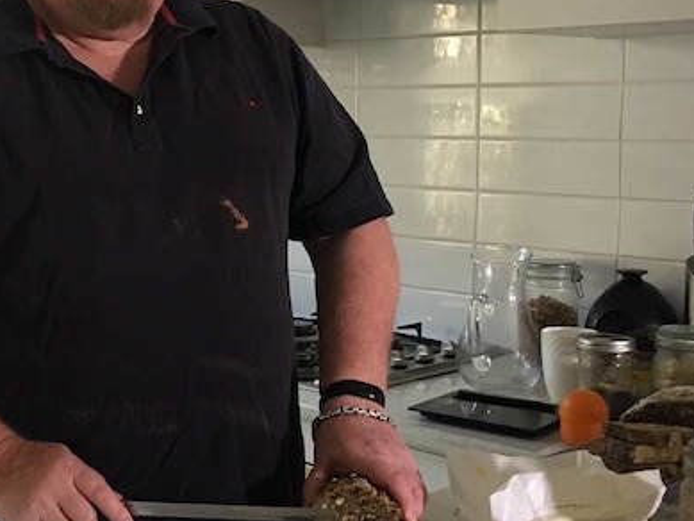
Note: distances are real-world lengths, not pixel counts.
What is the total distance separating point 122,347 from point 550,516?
18.7 inches

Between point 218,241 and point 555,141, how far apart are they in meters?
1.18

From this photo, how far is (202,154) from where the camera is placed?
4.70 ft

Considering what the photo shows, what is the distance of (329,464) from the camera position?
1401 mm

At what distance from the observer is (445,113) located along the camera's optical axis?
262 cm

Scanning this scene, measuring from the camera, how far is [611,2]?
198 cm

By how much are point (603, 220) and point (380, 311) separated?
0.93 m

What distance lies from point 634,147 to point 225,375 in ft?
3.90

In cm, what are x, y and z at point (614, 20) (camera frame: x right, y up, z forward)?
(41, 37, 199)

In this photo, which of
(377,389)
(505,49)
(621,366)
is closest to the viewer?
(377,389)

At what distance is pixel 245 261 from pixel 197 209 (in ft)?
0.28

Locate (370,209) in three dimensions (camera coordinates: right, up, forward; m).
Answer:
(0.03, 0.07, 1.63)

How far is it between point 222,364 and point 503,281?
116cm

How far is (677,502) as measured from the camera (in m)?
1.50

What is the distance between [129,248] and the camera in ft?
4.48

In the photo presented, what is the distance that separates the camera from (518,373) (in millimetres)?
2352

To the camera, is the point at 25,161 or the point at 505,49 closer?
the point at 25,161

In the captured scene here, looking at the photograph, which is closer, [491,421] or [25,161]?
[25,161]

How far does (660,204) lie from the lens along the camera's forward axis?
2.33 m

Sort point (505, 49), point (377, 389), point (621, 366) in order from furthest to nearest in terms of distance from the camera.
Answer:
point (505, 49), point (621, 366), point (377, 389)

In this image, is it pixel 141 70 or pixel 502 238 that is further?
pixel 502 238

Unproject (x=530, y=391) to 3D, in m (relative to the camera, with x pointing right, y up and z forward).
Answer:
(0.32, -0.23, 2.29)

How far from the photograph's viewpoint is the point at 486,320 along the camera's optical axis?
8.11 feet
